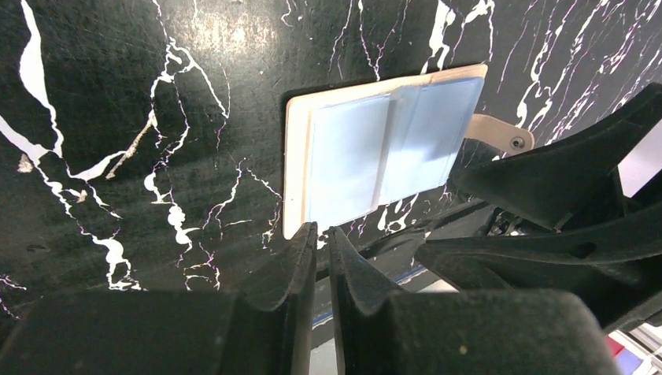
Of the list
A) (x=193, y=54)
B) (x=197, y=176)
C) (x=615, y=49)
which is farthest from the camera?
(x=615, y=49)

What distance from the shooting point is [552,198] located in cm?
22.2

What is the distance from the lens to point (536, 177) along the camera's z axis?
22.1 cm

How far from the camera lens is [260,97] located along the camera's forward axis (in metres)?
0.164

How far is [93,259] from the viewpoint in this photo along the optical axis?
0.543ft

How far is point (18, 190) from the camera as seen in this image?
0.130 meters

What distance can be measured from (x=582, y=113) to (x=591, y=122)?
5.3 centimetres

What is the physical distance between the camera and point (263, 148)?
183 mm

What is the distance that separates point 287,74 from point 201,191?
75 millimetres

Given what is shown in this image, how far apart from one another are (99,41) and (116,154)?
0.152 ft

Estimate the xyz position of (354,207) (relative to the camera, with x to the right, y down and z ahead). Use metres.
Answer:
(0.017, 0.014, 0.244)

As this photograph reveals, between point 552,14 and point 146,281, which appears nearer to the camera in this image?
point 146,281

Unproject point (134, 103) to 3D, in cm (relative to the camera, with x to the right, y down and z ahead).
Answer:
(-7.9, -3.4, 13.5)

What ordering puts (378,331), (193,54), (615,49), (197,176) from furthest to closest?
(615,49) → (197,176) → (193,54) → (378,331)

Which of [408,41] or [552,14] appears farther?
[552,14]

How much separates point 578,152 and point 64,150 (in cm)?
26.1

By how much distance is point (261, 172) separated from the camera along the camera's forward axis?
0.631ft

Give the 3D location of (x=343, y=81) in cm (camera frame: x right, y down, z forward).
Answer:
(0.7, -5.8, 18.6)

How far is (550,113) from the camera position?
358mm

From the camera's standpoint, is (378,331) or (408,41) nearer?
(378,331)

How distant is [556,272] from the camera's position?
150 millimetres

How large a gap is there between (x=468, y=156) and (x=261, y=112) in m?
0.218

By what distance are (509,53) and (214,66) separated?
0.726ft
